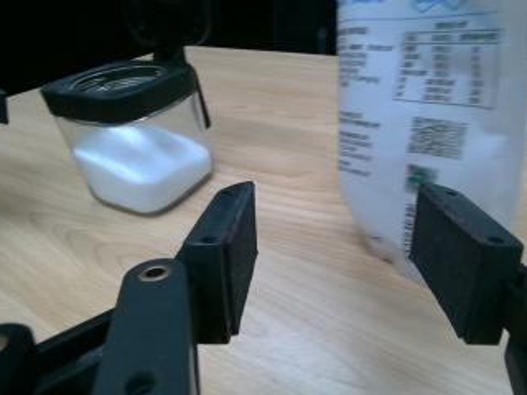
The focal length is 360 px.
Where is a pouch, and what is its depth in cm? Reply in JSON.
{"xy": [435, 106], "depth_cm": 13.9}
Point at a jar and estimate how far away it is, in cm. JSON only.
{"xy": [134, 137], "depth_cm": 20.9}
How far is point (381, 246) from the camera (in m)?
0.175
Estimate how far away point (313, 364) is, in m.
0.146
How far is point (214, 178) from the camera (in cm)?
27.2
